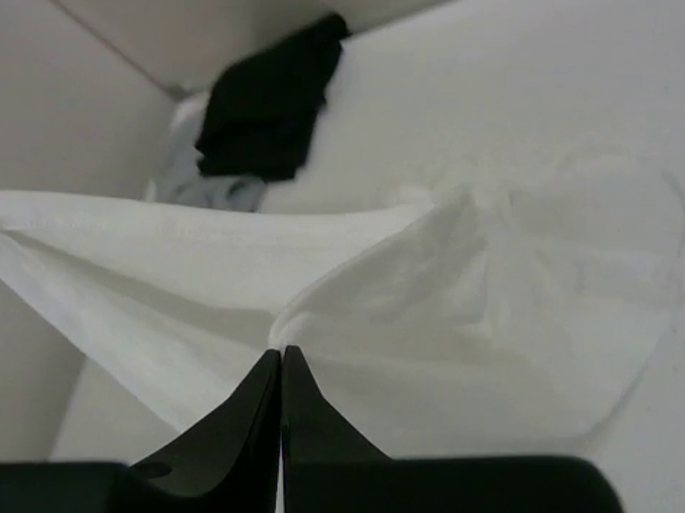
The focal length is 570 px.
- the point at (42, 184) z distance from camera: 76.2 centimetres.
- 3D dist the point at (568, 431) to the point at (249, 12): 60.3 centimetres.
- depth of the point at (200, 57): 82.5 centimetres.
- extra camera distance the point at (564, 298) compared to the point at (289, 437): 30.9 centimetres.
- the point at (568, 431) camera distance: 35.7 centimetres.
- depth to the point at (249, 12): 71.4 centimetres.
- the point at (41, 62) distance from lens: 77.0 centimetres.
